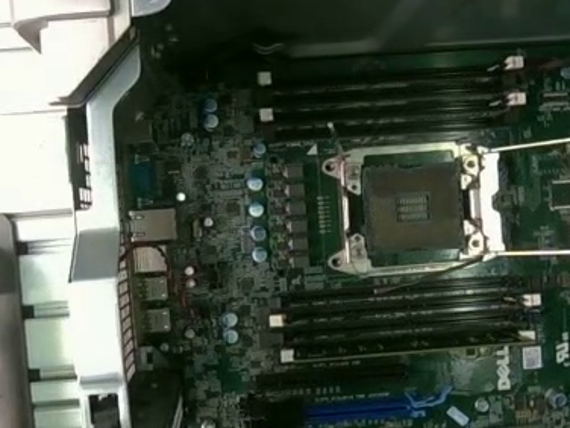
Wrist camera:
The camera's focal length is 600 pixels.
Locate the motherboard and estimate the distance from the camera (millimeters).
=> (x=422, y=327), 358 millimetres
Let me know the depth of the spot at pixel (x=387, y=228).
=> That's 358 millimetres.
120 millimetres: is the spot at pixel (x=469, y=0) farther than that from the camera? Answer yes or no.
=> yes
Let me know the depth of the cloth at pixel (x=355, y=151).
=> I can't tell, because I don't see any cloth.
